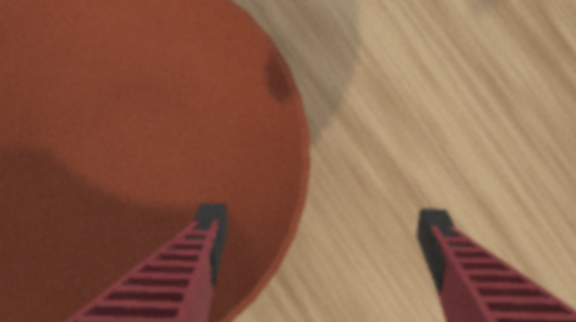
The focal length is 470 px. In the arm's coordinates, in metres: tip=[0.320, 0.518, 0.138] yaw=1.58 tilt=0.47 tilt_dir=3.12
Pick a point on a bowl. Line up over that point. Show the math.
Bowl: at (101, 145)
Going straight down, the gripper lands at: (311, 200)
Offset right in the image ≈ -0.098 m
Offset up in the image ≈ 0.023 m
Image right, in the arm's axes = (cos(yaw), sin(yaw)) = (cos(1.58), sin(1.58)) = (-0.009, 1.000)
Image up, in the arm's axes = (-sin(yaw), cos(yaw)) = (-1.000, -0.009)
Move = offset right × image right + offset up × image up = -0.098 × (-0.009, 1.000) + 0.023 × (-1.000, -0.009) = (-0.022, -0.098) m
Target = tip + move = (0.320, 0.518) + (-0.022, -0.098) = (0.298, 0.420) m
Distance to move = √((-0.022)² + (-0.098)²) = 0.100 m
Lined up already (within 0.02 m)? 0.100 ≥ 0.02, so no
